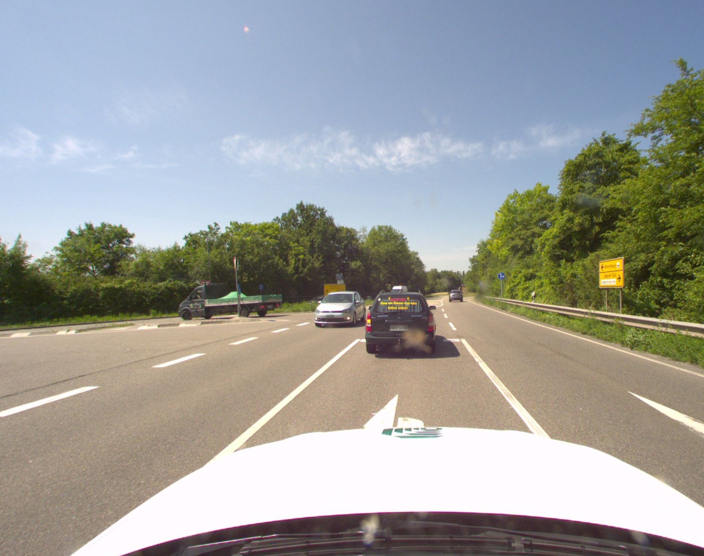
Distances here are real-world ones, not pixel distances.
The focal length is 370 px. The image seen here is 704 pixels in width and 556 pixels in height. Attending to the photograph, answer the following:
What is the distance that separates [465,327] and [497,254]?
31689 mm

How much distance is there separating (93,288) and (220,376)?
120ft

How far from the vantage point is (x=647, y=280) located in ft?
42.1

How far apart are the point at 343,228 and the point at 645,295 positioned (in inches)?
2239

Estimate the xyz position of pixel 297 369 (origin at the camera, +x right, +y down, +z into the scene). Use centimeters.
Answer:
(-98, 173, 723)

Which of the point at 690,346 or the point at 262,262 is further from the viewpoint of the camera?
the point at 262,262

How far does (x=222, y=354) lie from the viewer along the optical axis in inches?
367

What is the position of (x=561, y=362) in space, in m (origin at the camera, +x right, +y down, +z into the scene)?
(4.21, 1.67, 6.82)

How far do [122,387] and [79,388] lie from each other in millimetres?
597

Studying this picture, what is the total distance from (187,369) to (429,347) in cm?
503

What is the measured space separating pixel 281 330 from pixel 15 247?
32717 mm

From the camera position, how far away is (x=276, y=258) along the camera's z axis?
48.0 meters

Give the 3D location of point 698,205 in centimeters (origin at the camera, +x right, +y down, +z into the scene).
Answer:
(931, -194, 869)

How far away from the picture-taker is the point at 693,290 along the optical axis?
28.3ft

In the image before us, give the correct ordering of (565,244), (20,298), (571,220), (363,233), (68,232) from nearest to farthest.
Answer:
(571,220) → (565,244) → (20,298) → (68,232) → (363,233)

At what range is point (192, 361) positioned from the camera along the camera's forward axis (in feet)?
28.6

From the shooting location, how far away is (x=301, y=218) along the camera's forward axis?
194 feet

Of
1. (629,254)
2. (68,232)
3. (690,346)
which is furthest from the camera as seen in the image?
(68,232)

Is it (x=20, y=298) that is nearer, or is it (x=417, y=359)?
(x=417, y=359)

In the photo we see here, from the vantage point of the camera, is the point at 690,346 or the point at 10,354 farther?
the point at 10,354

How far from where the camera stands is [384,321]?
812cm

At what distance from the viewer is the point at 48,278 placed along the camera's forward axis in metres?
36.5

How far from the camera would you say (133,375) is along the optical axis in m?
7.39
